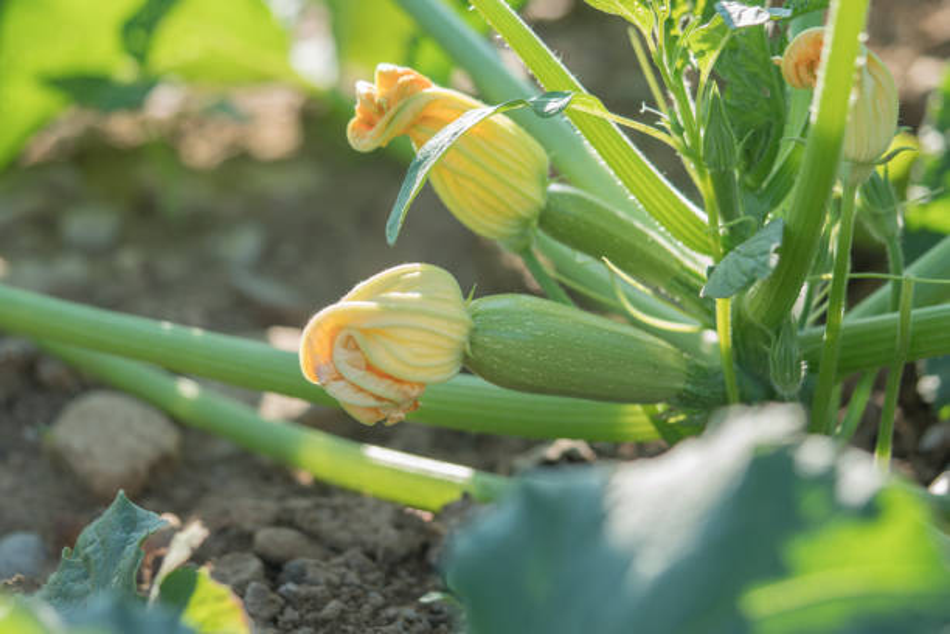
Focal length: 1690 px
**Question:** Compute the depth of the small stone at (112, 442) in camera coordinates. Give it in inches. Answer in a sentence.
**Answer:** Relative to the camera, the small stone at (112, 442) sits at a depth of 31.7in.

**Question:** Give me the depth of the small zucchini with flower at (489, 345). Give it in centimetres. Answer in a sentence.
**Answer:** The small zucchini with flower at (489, 345) appears at a camera distance of 61.4cm.

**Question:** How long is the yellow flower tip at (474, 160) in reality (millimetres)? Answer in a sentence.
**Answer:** The span of the yellow flower tip at (474, 160) along its longest direction is 85mm.

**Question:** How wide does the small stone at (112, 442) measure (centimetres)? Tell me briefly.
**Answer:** The small stone at (112, 442) is roughly 5.1cm across.

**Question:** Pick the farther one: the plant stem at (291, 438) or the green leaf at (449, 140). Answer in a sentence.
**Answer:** Of the plant stem at (291, 438) and the green leaf at (449, 140), the camera is farther from the plant stem.

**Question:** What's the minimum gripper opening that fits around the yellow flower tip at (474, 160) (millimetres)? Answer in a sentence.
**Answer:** The true width of the yellow flower tip at (474, 160) is 37mm.

